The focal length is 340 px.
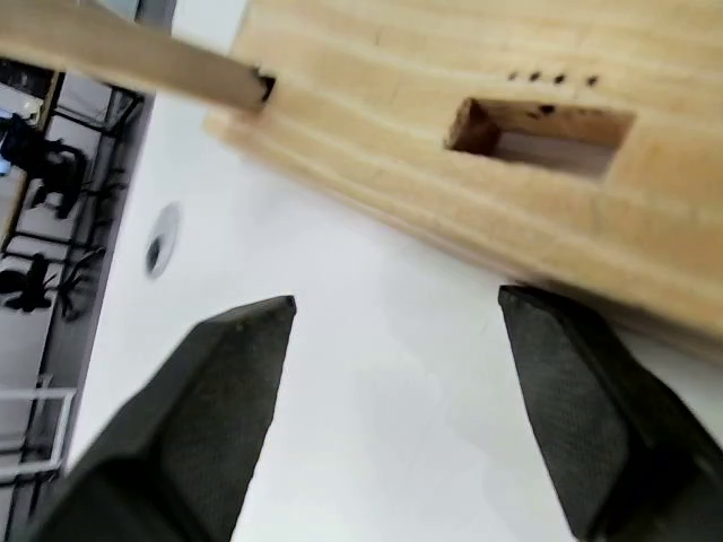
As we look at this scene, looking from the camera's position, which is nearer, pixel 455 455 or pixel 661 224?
pixel 661 224

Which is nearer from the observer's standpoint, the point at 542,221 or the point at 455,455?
the point at 542,221

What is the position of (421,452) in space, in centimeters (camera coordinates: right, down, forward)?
(1.3, 5.2, 10.9)

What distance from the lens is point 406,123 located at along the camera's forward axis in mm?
98

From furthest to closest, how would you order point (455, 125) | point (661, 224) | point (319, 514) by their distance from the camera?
point (319, 514)
point (455, 125)
point (661, 224)

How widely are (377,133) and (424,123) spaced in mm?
16

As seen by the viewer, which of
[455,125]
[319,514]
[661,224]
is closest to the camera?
[661,224]

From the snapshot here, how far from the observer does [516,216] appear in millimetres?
76

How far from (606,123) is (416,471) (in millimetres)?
107

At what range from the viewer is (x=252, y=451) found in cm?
7.4

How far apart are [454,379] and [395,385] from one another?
2.3 cm

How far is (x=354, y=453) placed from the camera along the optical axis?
12.5 cm

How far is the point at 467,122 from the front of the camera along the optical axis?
3.46 inches

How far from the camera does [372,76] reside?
109 mm

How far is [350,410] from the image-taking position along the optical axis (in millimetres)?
129

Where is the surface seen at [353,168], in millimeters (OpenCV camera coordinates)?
(-9, -39, 110)

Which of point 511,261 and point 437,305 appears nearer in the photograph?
point 511,261

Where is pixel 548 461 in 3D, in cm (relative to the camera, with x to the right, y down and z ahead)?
(3.5, 3.6, 7.2)

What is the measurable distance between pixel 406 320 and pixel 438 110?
65 millimetres

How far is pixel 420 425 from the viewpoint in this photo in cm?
11.1

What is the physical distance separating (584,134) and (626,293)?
3.9 cm

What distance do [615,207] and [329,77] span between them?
4.12 inches

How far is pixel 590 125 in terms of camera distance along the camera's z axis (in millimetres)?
75
